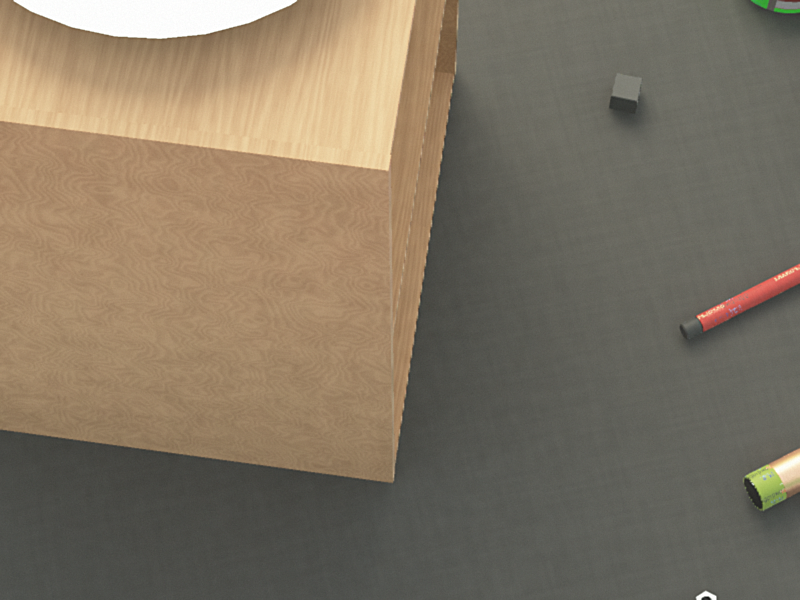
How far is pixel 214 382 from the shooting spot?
4.655 feet

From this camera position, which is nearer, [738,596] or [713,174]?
[738,596]

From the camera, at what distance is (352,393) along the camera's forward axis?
1401 millimetres

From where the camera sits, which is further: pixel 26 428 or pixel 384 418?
pixel 26 428

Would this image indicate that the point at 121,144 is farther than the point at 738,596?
No

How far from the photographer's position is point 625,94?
5.399 feet

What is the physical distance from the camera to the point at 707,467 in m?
1.55

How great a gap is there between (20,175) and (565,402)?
0.52 m

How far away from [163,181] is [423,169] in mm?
498

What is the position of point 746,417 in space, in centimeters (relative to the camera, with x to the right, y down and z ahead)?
(24.0, 8.1, 156.8)

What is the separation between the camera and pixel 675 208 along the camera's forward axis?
1.63 meters

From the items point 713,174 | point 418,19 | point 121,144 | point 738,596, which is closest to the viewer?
point 121,144

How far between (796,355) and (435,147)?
29.8 cm

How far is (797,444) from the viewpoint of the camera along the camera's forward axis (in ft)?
5.12

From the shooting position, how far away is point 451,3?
1574 mm

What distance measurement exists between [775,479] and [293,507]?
0.33 m

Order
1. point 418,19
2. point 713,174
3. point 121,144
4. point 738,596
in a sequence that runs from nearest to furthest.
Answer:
point 121,144 → point 418,19 → point 738,596 → point 713,174

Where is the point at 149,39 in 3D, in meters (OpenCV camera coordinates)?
(-0.126, -0.131, 1.139)

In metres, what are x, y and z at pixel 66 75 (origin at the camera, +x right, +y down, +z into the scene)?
(-0.167, -0.112, 1.131)

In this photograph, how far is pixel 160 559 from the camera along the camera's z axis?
1529 mm

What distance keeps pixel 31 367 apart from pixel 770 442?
508 millimetres

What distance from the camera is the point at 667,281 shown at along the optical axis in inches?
63.34

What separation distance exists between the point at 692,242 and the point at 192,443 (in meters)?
0.39
